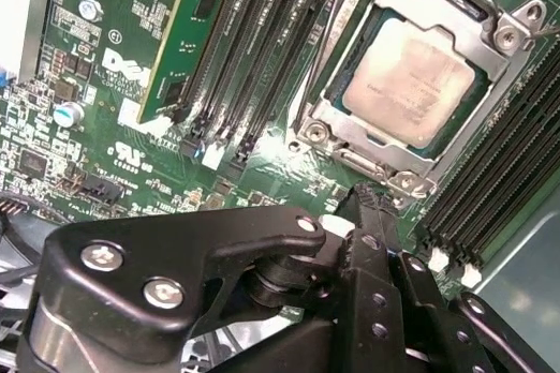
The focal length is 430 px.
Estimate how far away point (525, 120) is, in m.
0.18
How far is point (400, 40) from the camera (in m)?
0.16
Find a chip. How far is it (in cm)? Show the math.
Location: (410, 81)
Edge pixels: (379, 130), (441, 31)
Size in the image = sqrt((441 - 379)**2 + (130 - 31)**2) = 117 px
Real size ~ 4.4 cm
Depth = focal length * real size / size in the image = 430 * 4.4 / 117 = 16.2 cm
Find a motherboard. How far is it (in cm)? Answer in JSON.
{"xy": [160, 98], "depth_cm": 15.4}
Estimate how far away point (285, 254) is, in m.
0.10
